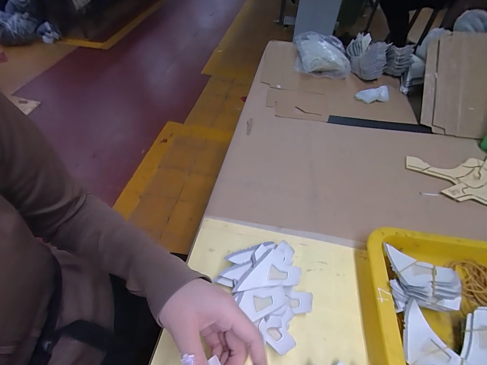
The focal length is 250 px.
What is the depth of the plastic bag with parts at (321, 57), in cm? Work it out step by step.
Edge pixels: (294, 67), (350, 67)
True span ~ 15.7 cm
Span in pixels = 350 - 294 = 56 px
Distance = focal length * true span / span in pixels = 250 * 15.7 / 56 = 70.1 cm
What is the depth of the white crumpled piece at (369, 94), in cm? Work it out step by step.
Edge pixels: (355, 98), (388, 91)
True span ~ 8.2 cm
Span in pixels = sqrt((388 - 355)**2 + (98 - 91)**2) = 34 px
Distance = focal length * true span / span in pixels = 250 * 8.2 / 34 = 60.3 cm
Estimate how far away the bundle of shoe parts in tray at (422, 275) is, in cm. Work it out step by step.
Edge pixels: (389, 281), (460, 281)
True span ~ 9.1 cm
Span in pixels = 460 - 389 = 71 px
Distance = focal length * true span / span in pixels = 250 * 9.1 / 71 = 32.0 cm
